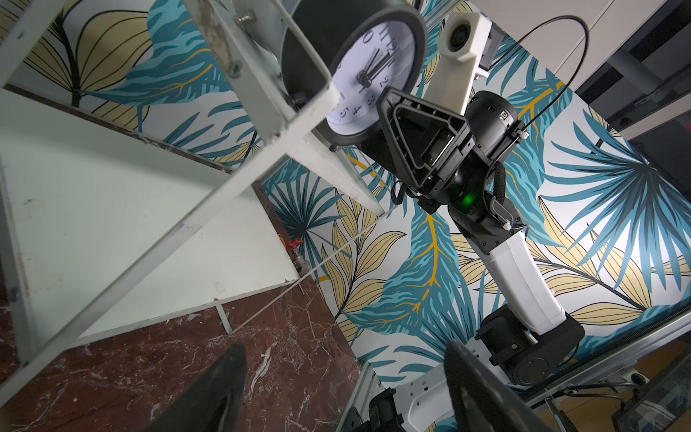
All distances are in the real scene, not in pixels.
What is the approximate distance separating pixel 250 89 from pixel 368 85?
0.289 ft

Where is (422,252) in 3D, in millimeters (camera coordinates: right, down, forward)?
(247, 112, 771)

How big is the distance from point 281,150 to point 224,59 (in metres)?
0.05

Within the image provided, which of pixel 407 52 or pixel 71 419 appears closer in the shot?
pixel 407 52

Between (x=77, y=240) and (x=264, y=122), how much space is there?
0.18 metres

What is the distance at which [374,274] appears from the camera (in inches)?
31.98

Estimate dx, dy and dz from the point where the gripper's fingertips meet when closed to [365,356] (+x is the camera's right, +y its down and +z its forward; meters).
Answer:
(0.068, 0.390, 0.706)

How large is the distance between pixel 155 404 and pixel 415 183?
1.241ft

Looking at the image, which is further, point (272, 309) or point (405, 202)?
point (405, 202)

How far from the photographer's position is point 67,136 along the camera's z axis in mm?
207

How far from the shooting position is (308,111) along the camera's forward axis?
96 mm

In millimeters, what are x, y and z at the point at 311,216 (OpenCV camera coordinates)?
(-125, 6, 897)

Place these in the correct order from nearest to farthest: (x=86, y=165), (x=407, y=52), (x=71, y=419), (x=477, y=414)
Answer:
(x=477, y=414) < (x=407, y=52) < (x=86, y=165) < (x=71, y=419)

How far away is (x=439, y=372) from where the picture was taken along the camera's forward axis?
0.45m

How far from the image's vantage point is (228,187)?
10.4cm

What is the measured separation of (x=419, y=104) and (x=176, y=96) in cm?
60.6

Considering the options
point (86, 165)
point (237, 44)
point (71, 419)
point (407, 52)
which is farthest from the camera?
point (71, 419)

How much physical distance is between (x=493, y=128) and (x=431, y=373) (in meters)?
0.41

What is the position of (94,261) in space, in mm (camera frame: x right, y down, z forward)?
(-177, 31, 170)

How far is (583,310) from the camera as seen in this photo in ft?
2.11

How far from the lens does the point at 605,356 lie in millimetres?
608

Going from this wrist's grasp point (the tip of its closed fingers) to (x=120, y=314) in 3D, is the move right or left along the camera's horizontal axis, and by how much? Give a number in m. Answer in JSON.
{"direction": "left", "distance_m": 0.154}

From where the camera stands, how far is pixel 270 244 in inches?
15.22

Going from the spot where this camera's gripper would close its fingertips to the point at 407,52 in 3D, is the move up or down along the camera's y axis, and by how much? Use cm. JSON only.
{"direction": "up", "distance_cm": 14.8}

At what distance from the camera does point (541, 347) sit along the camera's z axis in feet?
1.22

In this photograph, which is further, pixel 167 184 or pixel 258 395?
pixel 258 395

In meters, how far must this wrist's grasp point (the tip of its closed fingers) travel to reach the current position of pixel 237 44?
0.13
